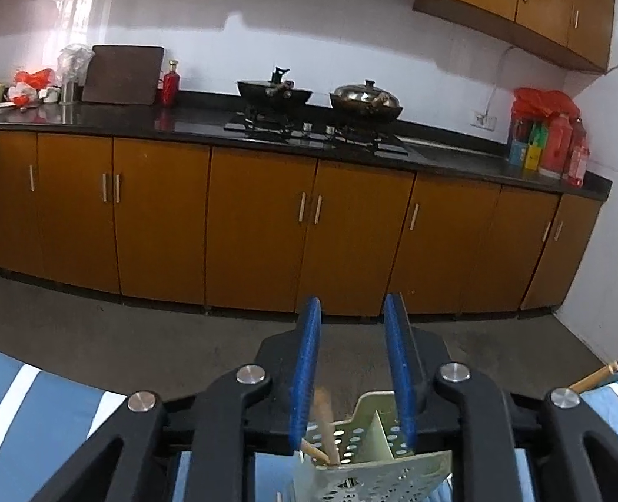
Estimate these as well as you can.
Please report the distance between the lens and the point at (x=348, y=243). Round it. Use a full sentence.

The estimated depth of the point at (x=348, y=243) from the camera is 1.4m.

Nearer to camera: the point at (x=189, y=81), or the point at (x=62, y=329)? Use a full sentence.

Of the point at (x=189, y=81) and the point at (x=62, y=329), the lower depth value goes to the point at (x=62, y=329).

Find the distance between the point at (x=525, y=358) and the camera. Round it. Use a full sentence.

The point at (x=525, y=358) sits 1.4m from the camera.

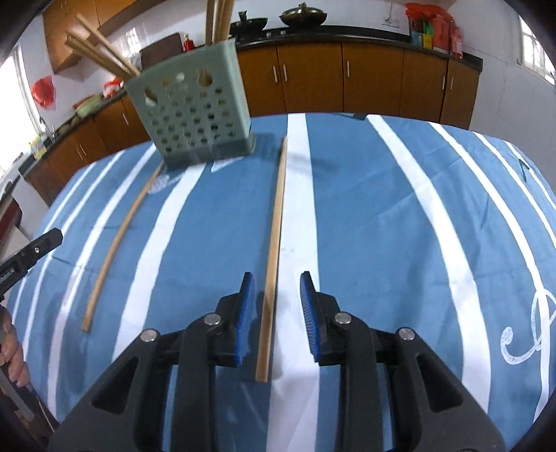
Please report the distance between the lens and the point at (x=190, y=101). Round it. Use a full sentence.

The estimated depth of the point at (x=190, y=101) from the camera is 0.2m.

Nearer to camera: the point at (x=137, y=307), or the point at (x=271, y=123)? Use a full sentence.

Of the point at (x=137, y=307) and the point at (x=271, y=123), the lower depth value goes to the point at (x=137, y=307).

